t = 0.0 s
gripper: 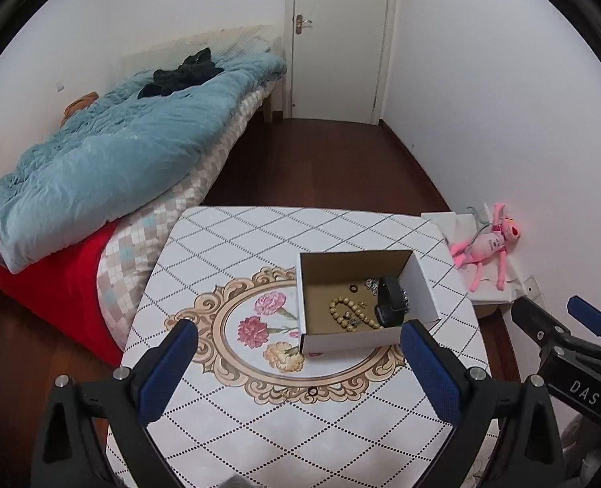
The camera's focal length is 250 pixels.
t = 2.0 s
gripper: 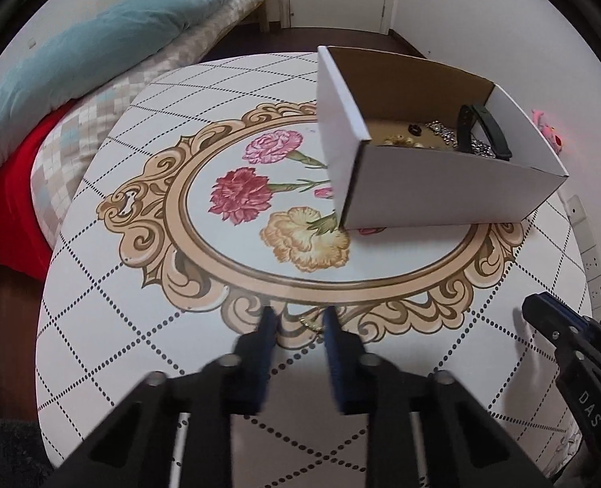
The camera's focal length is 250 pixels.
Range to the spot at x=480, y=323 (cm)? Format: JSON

{"estimate_cm": 11.9}

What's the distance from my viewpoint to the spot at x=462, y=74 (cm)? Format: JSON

{"estimate_cm": 13.9}

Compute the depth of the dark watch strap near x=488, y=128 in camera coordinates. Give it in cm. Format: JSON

{"estimate_cm": 12.7}

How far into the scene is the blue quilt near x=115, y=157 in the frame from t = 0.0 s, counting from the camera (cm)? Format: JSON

{"estimate_cm": 35.7}

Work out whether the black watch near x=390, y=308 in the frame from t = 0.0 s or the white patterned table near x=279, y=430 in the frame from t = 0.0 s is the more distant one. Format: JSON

{"estimate": "black watch"}

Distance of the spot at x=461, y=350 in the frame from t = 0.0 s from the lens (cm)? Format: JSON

{"estimate_cm": 28.8}

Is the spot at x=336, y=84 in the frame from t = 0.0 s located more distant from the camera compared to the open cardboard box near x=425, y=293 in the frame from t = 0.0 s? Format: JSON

{"estimate": true}

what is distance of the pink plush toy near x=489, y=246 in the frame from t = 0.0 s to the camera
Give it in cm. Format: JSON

{"estimate_cm": 68.2}

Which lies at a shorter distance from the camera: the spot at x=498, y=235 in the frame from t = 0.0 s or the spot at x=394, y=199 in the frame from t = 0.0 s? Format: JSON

{"estimate": "spot at x=498, y=235 in the frame from t = 0.0 s"}

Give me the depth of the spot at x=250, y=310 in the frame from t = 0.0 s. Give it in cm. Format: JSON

{"estimate_cm": 33.2}

